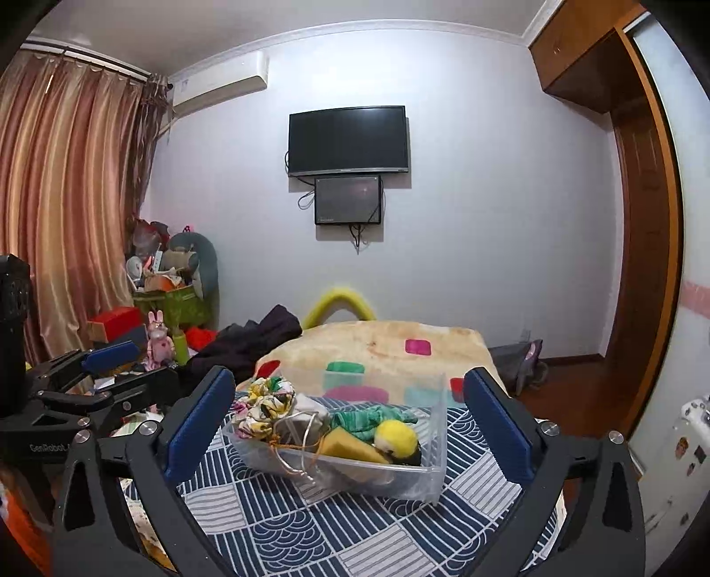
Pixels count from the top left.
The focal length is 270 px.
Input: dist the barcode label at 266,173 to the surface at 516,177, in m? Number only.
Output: Not in the image.
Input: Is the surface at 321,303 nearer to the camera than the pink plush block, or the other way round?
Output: Not found.
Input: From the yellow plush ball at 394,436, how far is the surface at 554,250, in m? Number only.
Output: 1.84
